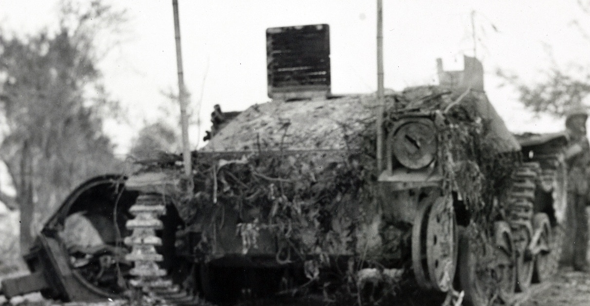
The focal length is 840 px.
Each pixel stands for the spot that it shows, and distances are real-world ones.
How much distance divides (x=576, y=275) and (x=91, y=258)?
5949 mm

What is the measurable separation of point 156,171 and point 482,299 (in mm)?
3135

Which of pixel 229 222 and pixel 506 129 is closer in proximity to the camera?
pixel 229 222

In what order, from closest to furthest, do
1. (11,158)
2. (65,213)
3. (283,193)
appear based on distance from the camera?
(283,193)
(65,213)
(11,158)

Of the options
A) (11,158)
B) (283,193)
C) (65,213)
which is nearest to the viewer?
(283,193)

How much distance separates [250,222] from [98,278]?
3.02m

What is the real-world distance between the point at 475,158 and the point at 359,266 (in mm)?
1491

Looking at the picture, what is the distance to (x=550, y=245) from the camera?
390 inches

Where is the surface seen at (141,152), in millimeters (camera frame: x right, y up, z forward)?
(-1336, 8, 7311)

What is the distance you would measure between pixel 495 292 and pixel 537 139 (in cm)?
243

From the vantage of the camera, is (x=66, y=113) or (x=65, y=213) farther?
(x=66, y=113)

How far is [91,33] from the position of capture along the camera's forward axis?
16.6 m

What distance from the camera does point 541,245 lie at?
9.46 meters

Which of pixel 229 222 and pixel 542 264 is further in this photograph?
pixel 542 264

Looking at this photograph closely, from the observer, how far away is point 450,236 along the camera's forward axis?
6.83m

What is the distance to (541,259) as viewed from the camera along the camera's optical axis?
9692 millimetres

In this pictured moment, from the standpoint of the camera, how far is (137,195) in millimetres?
8023

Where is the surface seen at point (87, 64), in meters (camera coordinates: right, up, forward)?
(-4.25, 1.82, 17.14)

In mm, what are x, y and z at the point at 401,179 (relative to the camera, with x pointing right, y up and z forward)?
(811, -202, 6441)

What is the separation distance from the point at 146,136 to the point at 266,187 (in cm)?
738

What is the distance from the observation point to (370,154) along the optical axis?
6732 millimetres

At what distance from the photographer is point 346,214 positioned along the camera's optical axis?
6.68 metres

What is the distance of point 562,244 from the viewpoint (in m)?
11.4
